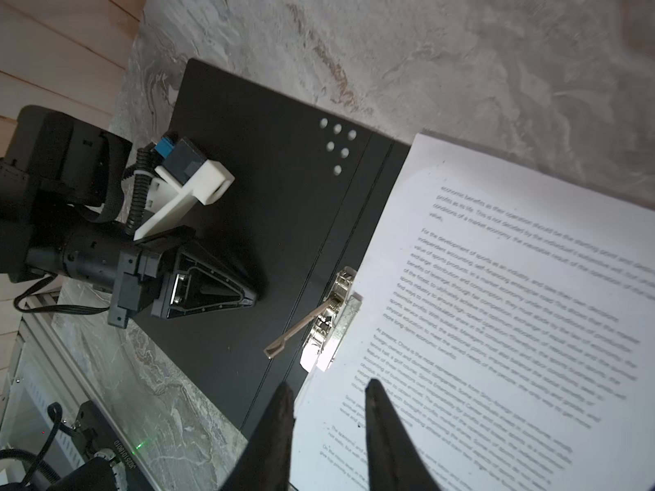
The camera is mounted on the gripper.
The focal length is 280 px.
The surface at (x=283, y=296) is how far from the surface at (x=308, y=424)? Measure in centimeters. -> Approximately 11.2cm
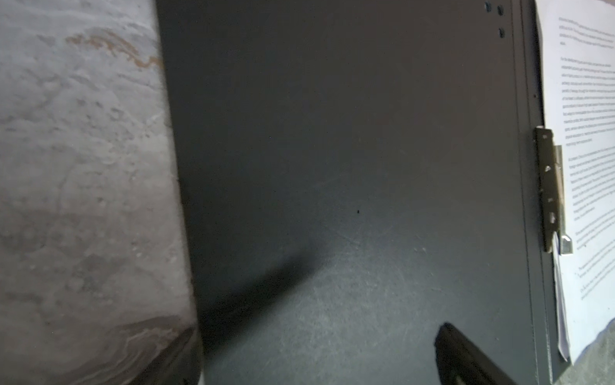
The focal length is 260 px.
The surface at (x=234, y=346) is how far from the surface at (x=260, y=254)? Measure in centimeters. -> Approximately 3.4cm
